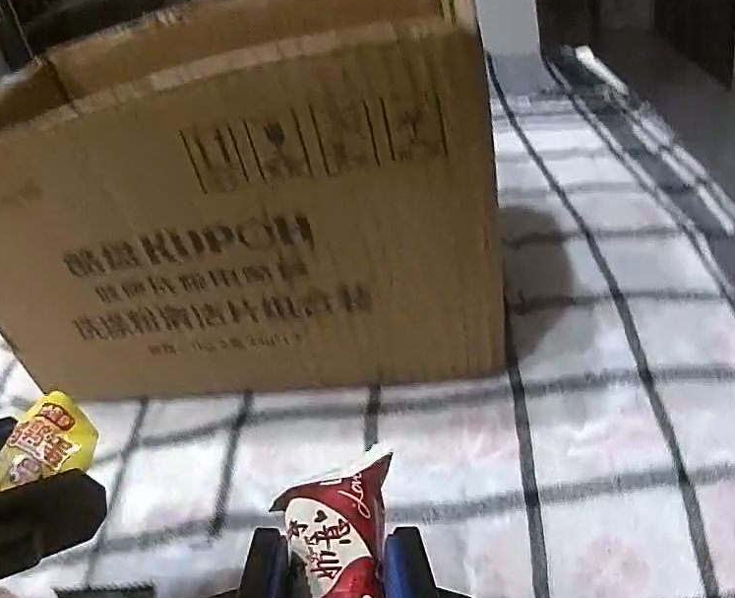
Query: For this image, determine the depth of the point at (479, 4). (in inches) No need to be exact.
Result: About 49 in.
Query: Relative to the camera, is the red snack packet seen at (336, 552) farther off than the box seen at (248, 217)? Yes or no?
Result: no
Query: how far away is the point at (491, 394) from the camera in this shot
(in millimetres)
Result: Roughly 249 mm from the viewpoint.
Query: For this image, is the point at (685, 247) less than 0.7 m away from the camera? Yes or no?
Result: yes
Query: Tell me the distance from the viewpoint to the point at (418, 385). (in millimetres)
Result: 259 mm, roughly.
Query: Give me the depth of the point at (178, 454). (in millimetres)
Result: It's about 254 mm away.
